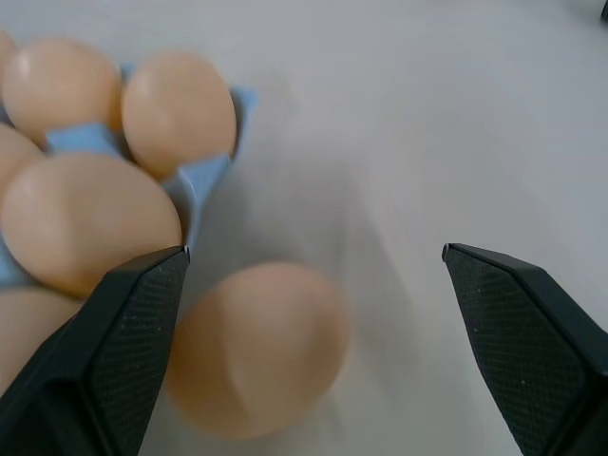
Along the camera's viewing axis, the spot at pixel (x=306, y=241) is 14.1 centimetres out.
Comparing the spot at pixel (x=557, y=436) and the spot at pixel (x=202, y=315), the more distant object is the spot at pixel (x=202, y=315).
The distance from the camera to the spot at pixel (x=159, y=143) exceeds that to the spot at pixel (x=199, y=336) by 3.1 centimetres.
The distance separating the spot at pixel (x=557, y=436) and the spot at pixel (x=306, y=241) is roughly 9.4 centimetres.
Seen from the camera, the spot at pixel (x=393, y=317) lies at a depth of 12.3 centimetres.
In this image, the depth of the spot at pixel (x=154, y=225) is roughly 9.7 centimetres.
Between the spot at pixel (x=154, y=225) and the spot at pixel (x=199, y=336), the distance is 3.1 centimetres.
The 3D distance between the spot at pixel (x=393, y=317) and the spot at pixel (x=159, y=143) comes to 9.5 centimetres.
